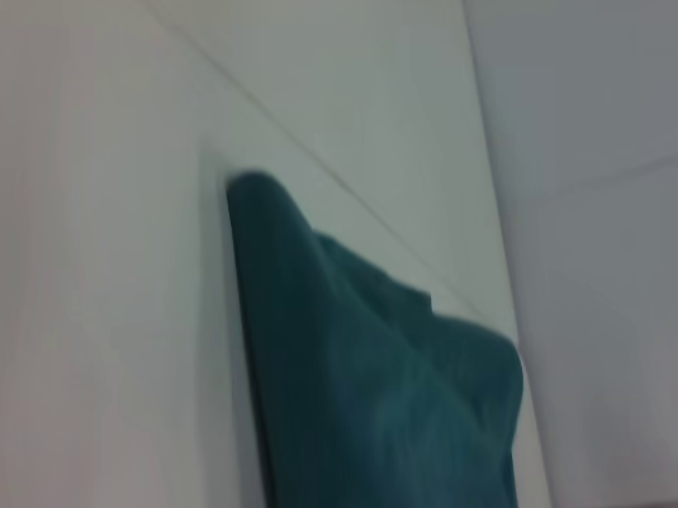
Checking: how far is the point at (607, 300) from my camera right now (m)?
approx. 0.894 m
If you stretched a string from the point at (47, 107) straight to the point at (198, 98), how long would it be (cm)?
approx. 11.1 cm
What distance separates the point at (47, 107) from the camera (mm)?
approx. 283 mm
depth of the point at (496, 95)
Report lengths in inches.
approx. 41.3 in
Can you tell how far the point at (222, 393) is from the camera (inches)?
approx. 13.2 in
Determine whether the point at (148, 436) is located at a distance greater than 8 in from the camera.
yes
